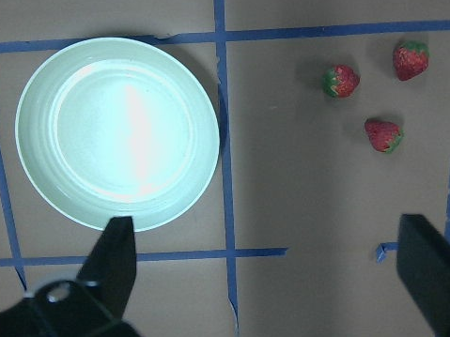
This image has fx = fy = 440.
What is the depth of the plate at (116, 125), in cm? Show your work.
Actual size: about 19.6 cm
Opposite edges: (15, 129), (217, 138)
Apparent size = sqrt((217 - 15)^2 + (138 - 129)^2) = 202 px
Depth = focal length * actual size / apparent size = 440 * 19.6 / 202 = 42.7 cm
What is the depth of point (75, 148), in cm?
44.5
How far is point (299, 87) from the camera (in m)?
0.437
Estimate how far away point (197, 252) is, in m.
0.483
